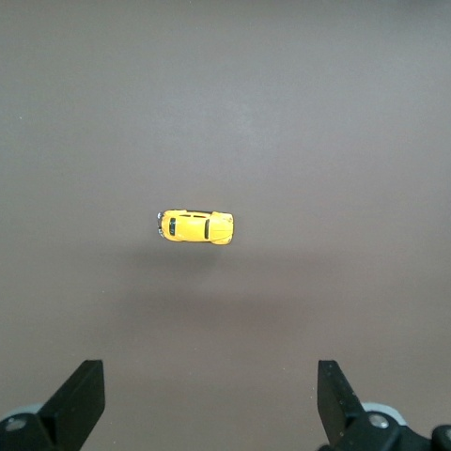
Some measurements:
- To aim straight at the yellow beetle car at pixel column 195, row 225, how far up or down in the end effector's frame should the gripper travel? Measure in cm.
- 3.6 cm up
- Work out how far left or right the yellow beetle car at pixel column 195, row 225 is from the claw. Measure in cm.
- 4.7 cm to the left
- would 50 cm of forward travel leave the gripper short of the yellow beetle car at pixel column 195, row 225
- No
